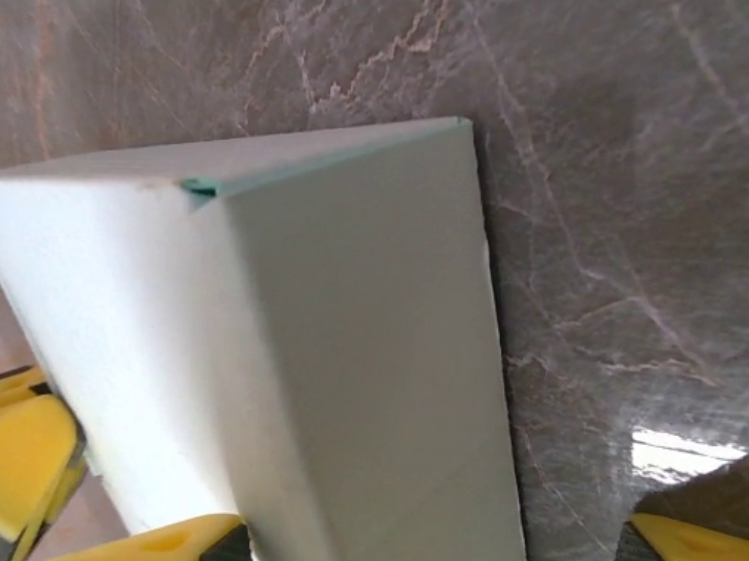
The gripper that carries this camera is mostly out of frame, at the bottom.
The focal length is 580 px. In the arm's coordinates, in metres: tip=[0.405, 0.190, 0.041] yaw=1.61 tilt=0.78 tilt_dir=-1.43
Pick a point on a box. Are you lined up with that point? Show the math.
Box: pixel (323, 389)
Where the gripper would land if it went straight down: (432, 540)
Error right in the image: about -0.005 m
Error up in the image: about 0.036 m
Image right, in the arm's axes = (cos(yaw), sin(yaw)) = (cos(1.61), sin(1.61)) = (-0.039, 0.999)
Image up, in the arm's axes = (-sin(yaw), cos(yaw)) = (-0.999, -0.039)
Move = error right * image right + error up * image up = -0.005 * (-0.039, 0.999) + 0.036 * (-0.999, -0.039) = (-0.036, -0.006) m
New position = tip + move = (0.405, 0.190) + (-0.036, -0.006) = (0.369, 0.184) m
Distance to move = sqrt((-0.036)^2 + (-0.006)^2) = 0.036 m
Lined up (within 0.02 m)? 0.036 >= 0.02, so no
